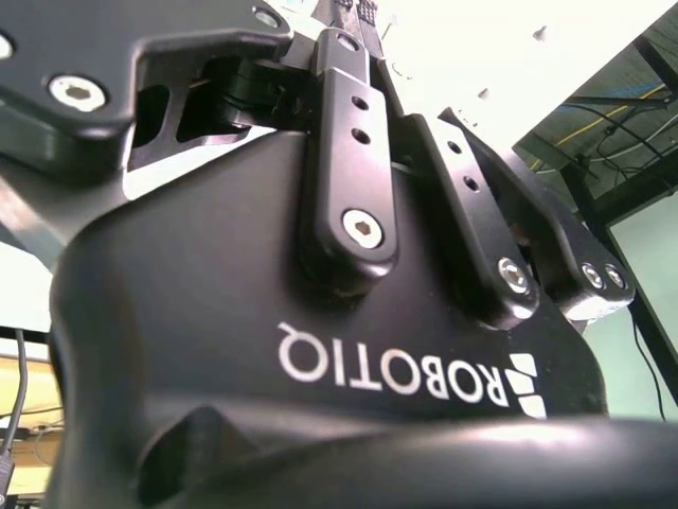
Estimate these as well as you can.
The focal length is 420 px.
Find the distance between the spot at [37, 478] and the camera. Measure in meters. About 1.323 meters.
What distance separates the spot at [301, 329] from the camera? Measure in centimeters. About 6.7 centimeters.
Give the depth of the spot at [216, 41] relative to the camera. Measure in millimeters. About 98 millimeters.
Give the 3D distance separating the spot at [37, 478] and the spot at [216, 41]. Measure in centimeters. About 171.7 centimeters.
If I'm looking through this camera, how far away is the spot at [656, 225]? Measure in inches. About 48.0 inches.
